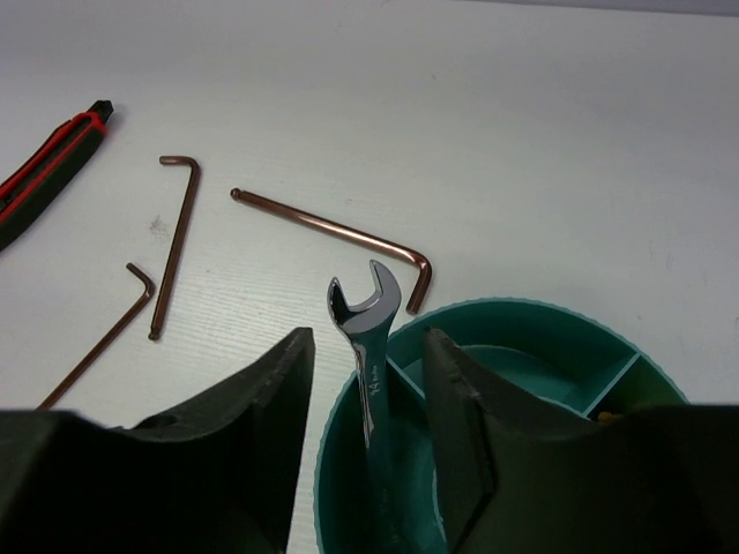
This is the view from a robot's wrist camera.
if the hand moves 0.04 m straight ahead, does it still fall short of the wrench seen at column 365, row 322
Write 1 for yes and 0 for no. 0
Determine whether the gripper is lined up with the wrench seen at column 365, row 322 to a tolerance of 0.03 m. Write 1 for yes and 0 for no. 1
